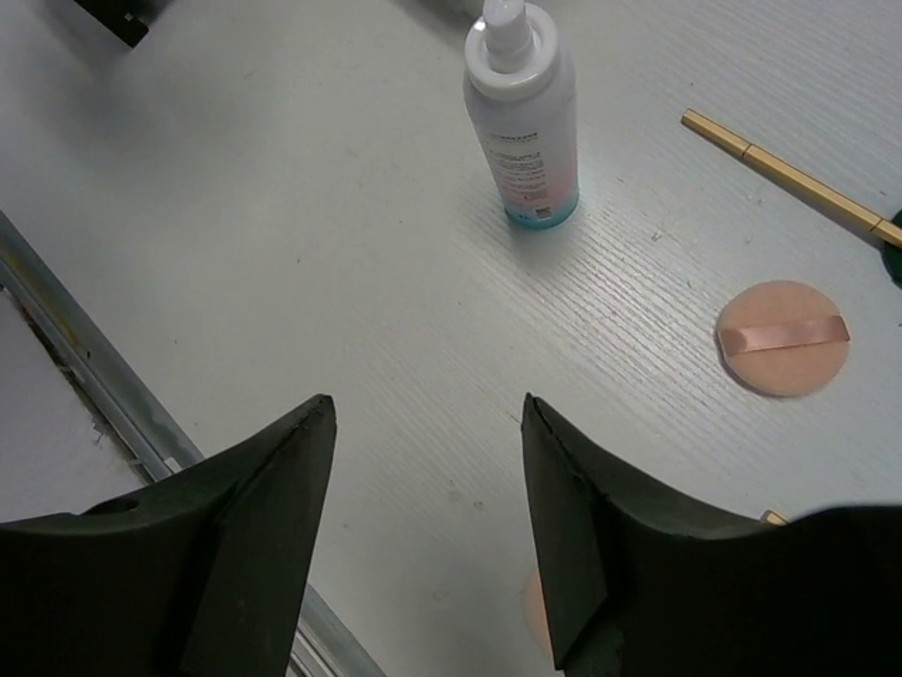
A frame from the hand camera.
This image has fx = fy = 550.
How much farther forward along the gripper's axis is the white bottle than the fingertips? No need to be exact. Answer in a sentence.
Answer: The approach-axis offset between the TCP and the white bottle is 115 mm.
Which way is the wooden stick at (x=768, y=165) from the fingertips, left or right, and how far? No need to be exact. Answer in a sentence.
Answer: The sideways correction needed to align the end effector with the wooden stick at (x=768, y=165) is 175 mm right.
What's the forward offset of the wooden stick at (x=768, y=165) from the fingertips along the tool axis? No need to be exact. Answer in a sentence.
Answer: Looking down the gripper's axis, the fingertips are behind the wooden stick at (x=768, y=165) by 180 mm.
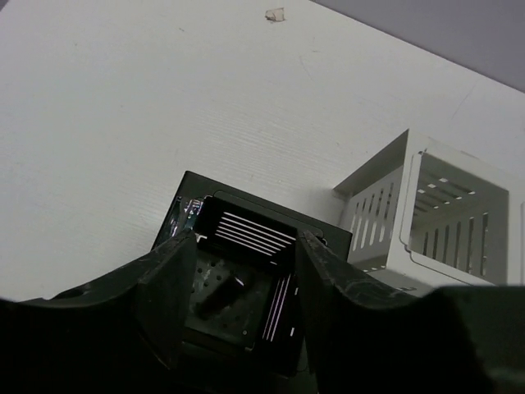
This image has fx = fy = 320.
How much farther forward along the gripper's axis is the white two-compartment box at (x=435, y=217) than the fingertips? No need to be exact. Answer in a sentence.
Answer: The approach-axis offset between the TCP and the white two-compartment box is 94 mm.
Which way is the white two-compartment box from the fingertips, left or right, and how far? No need to be exact. Answer in a sentence.
Answer: The sideways correction needed to align the end effector with the white two-compartment box is 170 mm right.
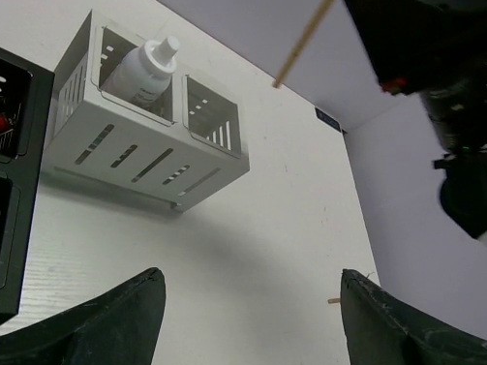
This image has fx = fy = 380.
How much farther forward along the gripper's axis is the white bottle than the fingertips? No need to be exact. Answer in a sentence.
Answer: The approach-axis offset between the TCP and the white bottle is 242 mm.
Which way is the white bottle from the fingertips, left or right, and how far? No need to be exact. Answer in a sentence.
Answer: The sideways correction needed to align the end effector with the white bottle is 107 mm left.
